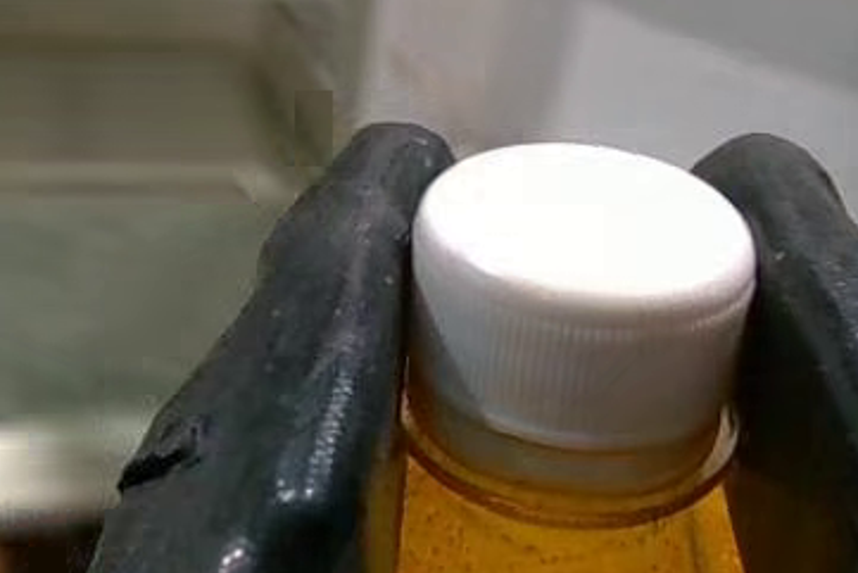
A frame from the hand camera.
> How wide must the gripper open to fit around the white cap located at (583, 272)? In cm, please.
2.5cm
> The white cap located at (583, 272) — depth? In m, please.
0.071m
